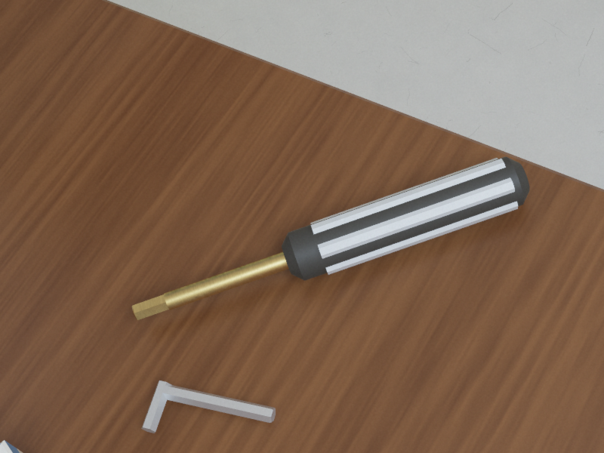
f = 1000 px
What distance separates the screwdriver at (372, 229) from the hex key at (201, 402) (mm)? Reply in plain English.
Answer:
Roughly 67 mm.
What's the length of the vector from the spot at pixel (103, 251) to the spot at pixel (269, 275) (mm)? Reply in plain English.
Answer:
Best guess: 58 mm.
Do you think the spot at pixel (491, 137) or the spot at pixel (103, 251) is closer to the camera? Reply in plain English.
Answer:
Pretty sure it's the spot at pixel (103, 251).
